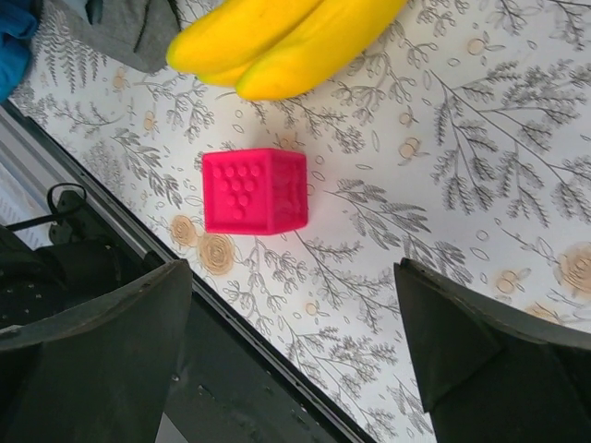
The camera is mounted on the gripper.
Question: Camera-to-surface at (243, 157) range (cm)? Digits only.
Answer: 22.6

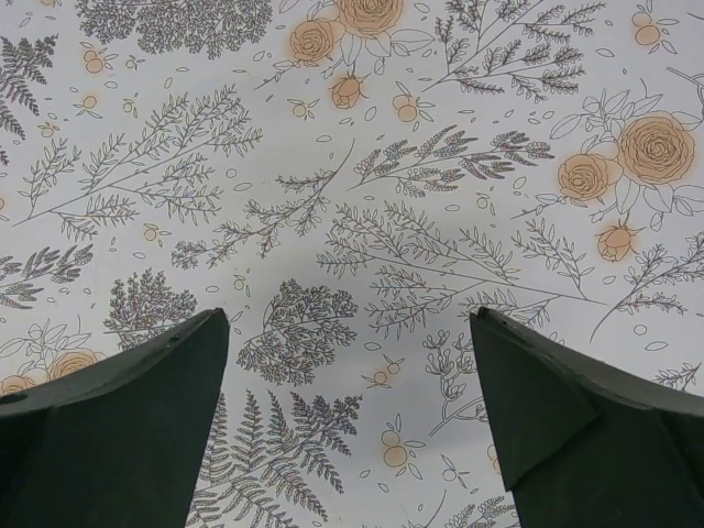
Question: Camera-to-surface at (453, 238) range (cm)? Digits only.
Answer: 23.8

